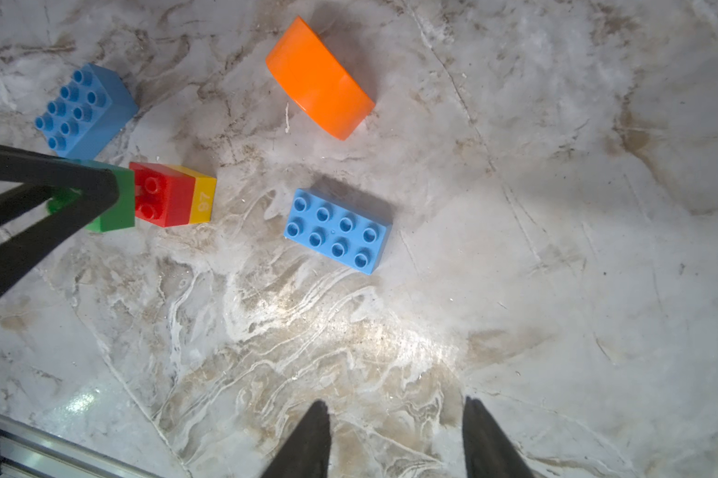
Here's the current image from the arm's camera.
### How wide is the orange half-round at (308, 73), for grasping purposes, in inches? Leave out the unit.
1.2

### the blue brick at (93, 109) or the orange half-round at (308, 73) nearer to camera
orange half-round

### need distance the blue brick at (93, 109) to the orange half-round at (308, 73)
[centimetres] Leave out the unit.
17.4

